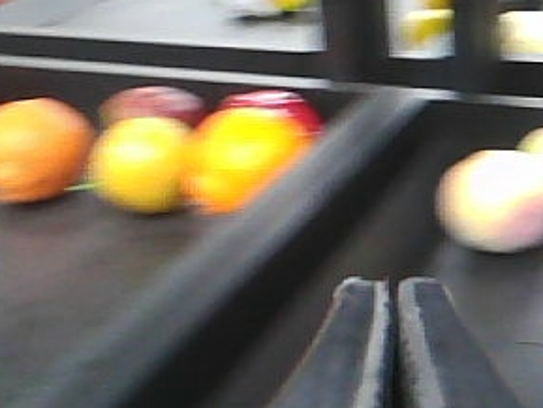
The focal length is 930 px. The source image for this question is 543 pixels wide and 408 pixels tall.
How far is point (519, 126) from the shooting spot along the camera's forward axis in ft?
2.606

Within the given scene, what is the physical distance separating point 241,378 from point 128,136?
0.295 meters

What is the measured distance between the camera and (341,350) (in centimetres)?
9.8

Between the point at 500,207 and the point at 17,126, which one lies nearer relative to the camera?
the point at 500,207

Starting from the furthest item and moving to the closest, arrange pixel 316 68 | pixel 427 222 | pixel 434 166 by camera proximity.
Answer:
pixel 316 68, pixel 434 166, pixel 427 222

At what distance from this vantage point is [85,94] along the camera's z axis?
1.023 meters

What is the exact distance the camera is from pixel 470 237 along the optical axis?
0.689 m

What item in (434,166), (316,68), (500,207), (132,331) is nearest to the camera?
(132,331)

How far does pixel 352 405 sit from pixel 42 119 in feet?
2.614

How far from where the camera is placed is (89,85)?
101.3 centimetres

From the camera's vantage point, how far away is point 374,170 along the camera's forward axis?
735mm

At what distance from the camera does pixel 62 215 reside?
0.847 m

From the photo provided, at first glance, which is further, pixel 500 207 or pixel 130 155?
pixel 130 155

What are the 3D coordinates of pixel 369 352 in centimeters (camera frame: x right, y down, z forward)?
(1.0, 1.5, 9.7)

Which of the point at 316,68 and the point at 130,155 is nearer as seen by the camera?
the point at 130,155

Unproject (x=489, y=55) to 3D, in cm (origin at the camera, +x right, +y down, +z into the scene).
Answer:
(19.6, -13.4, 82.2)

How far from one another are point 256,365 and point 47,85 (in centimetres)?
55.6

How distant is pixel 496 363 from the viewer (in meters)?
0.582

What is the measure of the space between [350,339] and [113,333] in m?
0.453

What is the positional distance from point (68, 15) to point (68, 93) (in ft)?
1.680

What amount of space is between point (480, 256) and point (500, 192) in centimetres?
6.2

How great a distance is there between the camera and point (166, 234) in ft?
2.598

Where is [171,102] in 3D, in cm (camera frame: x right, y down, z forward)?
(-9.5, -9.8, 90.4)
